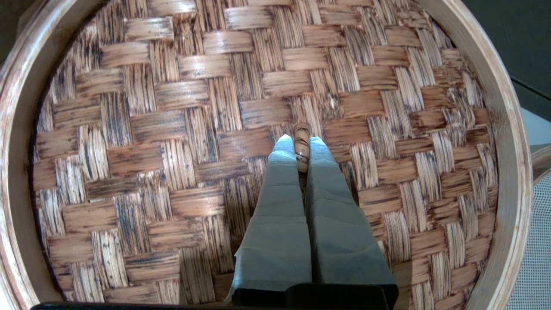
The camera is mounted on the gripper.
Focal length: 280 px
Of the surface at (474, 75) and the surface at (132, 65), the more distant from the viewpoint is the surface at (474, 75).
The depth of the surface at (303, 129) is 135mm.
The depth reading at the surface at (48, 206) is 127mm.
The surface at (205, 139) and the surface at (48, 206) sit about 77mm from each other.
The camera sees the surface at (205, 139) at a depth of 129mm.
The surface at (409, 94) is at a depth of 149mm.
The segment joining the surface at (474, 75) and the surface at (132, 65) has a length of 187mm.
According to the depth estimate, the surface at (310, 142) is 133mm from the camera.
